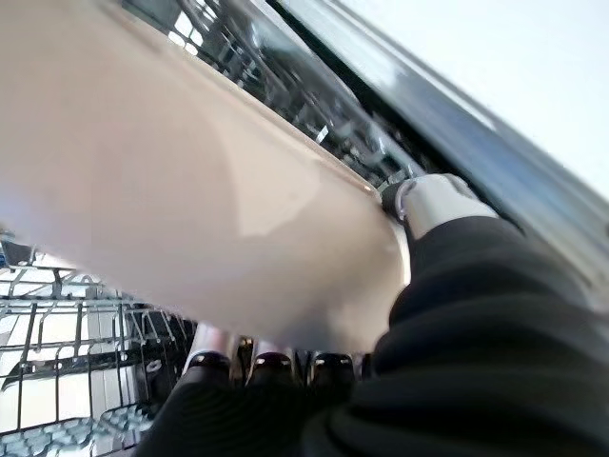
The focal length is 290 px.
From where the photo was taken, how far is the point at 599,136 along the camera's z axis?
0.461 ft

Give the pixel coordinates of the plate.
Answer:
[181,200]

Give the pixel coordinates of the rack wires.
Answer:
[86, 334]

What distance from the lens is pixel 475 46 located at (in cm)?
17.6

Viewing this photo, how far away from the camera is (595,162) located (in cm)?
14.2
